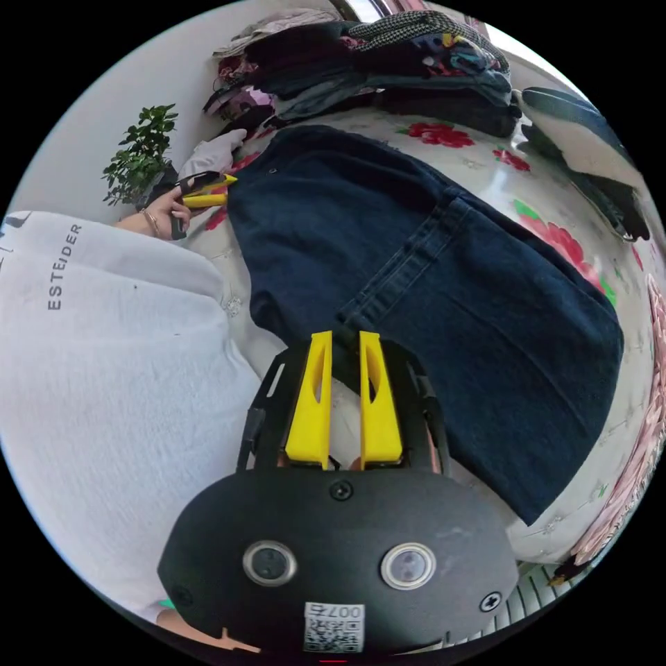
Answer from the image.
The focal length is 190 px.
From the camera, how far is the spot at [374, 499]? A rough figure will do.
4 centimeters
